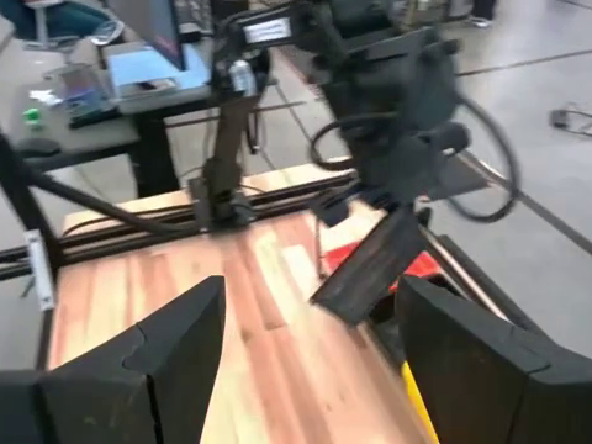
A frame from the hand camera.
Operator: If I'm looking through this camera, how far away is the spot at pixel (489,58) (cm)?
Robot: 427.6 centimetres
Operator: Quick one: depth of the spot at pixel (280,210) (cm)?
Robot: 94.2 centimetres
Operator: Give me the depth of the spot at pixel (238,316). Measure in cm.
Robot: 72.3 centimetres
